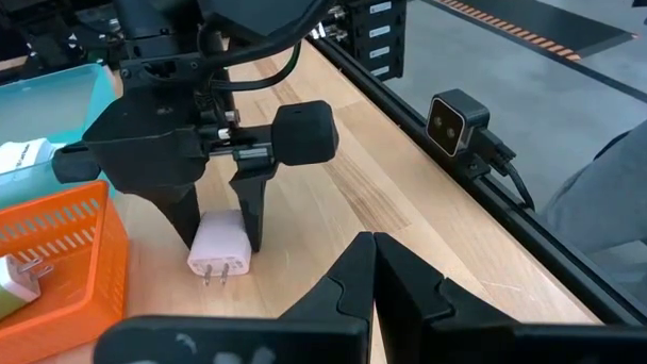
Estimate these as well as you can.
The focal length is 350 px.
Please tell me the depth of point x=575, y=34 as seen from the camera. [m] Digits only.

2.097

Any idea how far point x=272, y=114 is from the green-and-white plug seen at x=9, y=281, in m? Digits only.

0.277

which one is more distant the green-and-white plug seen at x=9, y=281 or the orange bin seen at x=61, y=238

orange bin

